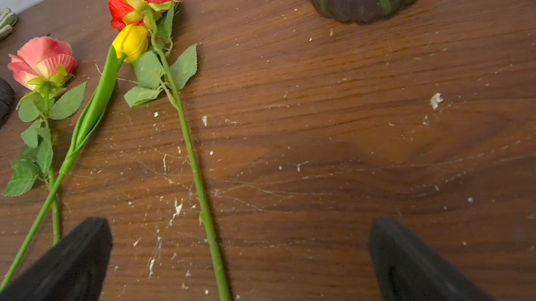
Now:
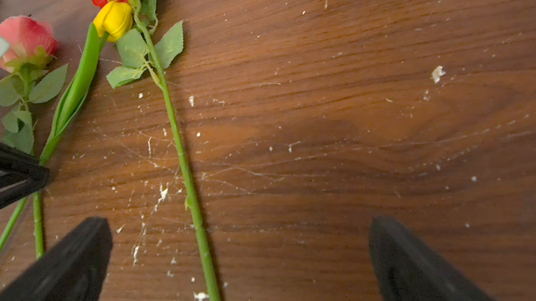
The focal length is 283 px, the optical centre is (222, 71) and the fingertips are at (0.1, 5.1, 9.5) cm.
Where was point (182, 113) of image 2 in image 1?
[196, 132]
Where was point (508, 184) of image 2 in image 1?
[502, 205]
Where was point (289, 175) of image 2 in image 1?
[298, 193]
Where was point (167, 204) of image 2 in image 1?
[182, 219]
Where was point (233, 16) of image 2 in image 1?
[244, 41]
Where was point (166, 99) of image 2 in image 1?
[181, 119]
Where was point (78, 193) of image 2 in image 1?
[95, 207]
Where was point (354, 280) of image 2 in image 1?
[360, 294]
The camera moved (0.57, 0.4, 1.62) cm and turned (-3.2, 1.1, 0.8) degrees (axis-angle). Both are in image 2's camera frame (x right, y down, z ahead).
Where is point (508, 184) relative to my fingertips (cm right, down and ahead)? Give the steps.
In image 1: (502, 205)
Lens distortion: small
Without the rotation = (502, 205) rotated by (3.2, -1.1, -0.8) degrees = (487, 180)
Disparity in x = 487 - 508 = -21 px
Pixels from centre = 487 - 222 = 265 px
Depth = (focal length * move right - pixels from centre * move ahead) / disparity = (283 * 0.57 - 265 * 1.62) / (-21) = (161.31 - 429.3) / (-21) = -267.99 / (-21) = 12.8 cm
Right of the camera: about 13.0 cm
Down from the camera: about 4.8 cm
From the fingertips = (right, down, depth) - fingertips = (13.0, 4.8, 12.8) - (0.1, 5.1, 9.5) = (12.9, -0.3, 3.3) cm
Between the fingers? no
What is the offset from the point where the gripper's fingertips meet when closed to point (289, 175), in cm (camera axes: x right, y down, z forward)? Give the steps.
In image 1: (298, 193)
Lens distortion: small
Without the rotation = (298, 193) rotated by (3.2, -1.1, -0.8) degrees = (292, 173)
Disparity in x = 292 - 289 = 3 px, too small to triangulate
Estimated depth: about 17.0 cm
Right of the camera: about 4.0 cm
Down from the camera: about 5.8 cm
From the fingertips = (right, down, depth) - fingertips = (4.0, 5.8, 17.0) - (0.1, 5.1, 9.5) = (3.9, 0.7, 7.5) cm
Between the fingers? no
